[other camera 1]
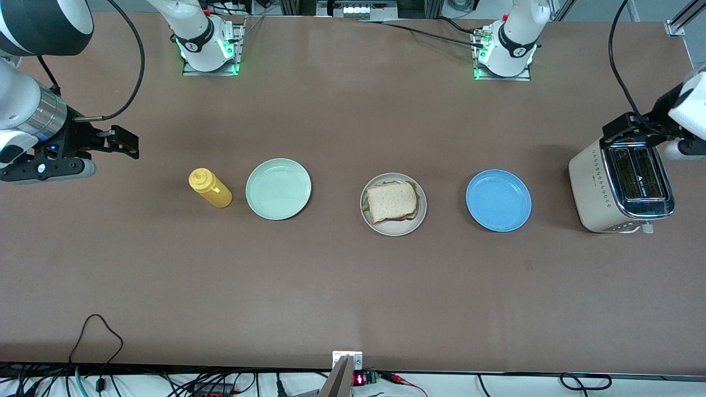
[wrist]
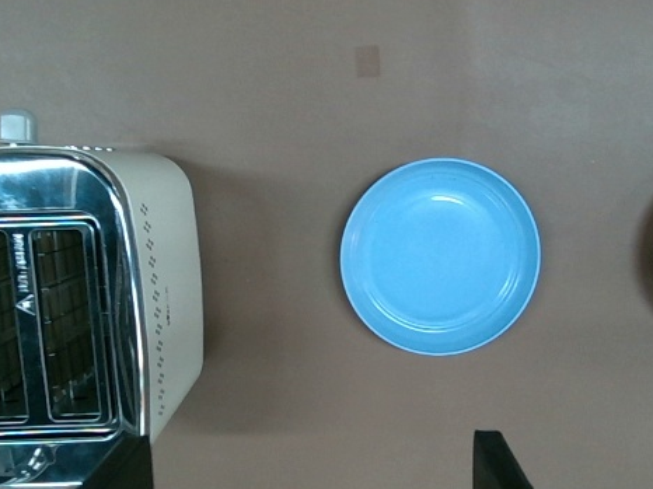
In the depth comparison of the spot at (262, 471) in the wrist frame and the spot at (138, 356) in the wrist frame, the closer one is the spot at (138, 356) in the wrist frame.
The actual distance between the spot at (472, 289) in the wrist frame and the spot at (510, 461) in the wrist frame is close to 43.4 cm.
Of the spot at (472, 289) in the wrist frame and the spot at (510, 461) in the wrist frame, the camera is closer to the spot at (510, 461) in the wrist frame.
